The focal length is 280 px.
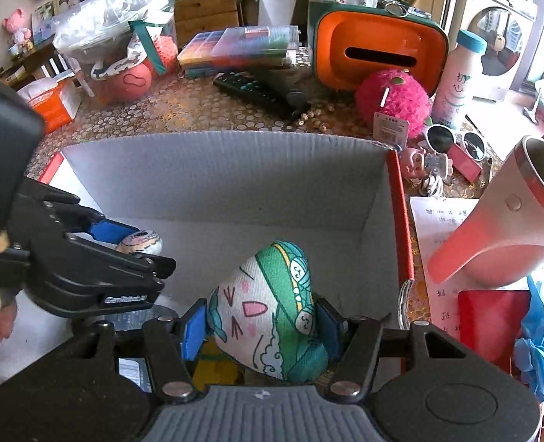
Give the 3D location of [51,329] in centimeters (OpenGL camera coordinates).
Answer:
(-20.1, -9.7, -19.0)

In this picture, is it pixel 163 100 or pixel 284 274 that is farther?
pixel 163 100

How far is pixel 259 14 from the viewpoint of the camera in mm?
1259

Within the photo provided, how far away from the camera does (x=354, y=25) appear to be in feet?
0.937

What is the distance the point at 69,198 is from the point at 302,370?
0.635 ft

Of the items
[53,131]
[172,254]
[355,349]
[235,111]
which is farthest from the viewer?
[53,131]

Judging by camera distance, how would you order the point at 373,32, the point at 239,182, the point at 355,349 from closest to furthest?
the point at 355,349 < the point at 239,182 < the point at 373,32

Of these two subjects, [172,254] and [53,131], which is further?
[53,131]

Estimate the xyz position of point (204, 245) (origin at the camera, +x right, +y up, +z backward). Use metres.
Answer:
(-0.064, -0.022, -0.263)

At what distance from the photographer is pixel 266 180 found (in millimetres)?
219

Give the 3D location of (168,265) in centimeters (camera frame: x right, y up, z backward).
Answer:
(-7.6, -3.2, -20.0)

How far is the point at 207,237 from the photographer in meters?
0.268

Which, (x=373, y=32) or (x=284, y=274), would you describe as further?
(x=373, y=32)

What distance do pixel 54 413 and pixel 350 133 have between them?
0.374 meters

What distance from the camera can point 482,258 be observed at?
7.29 inches

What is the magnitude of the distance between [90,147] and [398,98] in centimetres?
31.9

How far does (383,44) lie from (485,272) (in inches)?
11.59

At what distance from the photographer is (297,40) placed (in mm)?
419

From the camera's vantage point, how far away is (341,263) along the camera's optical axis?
245 millimetres

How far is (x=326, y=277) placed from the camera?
240 millimetres

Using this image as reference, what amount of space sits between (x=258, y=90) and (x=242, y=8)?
132.2 centimetres

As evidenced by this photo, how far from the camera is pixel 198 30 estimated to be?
1.283 m

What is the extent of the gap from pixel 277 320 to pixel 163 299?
0.155 metres
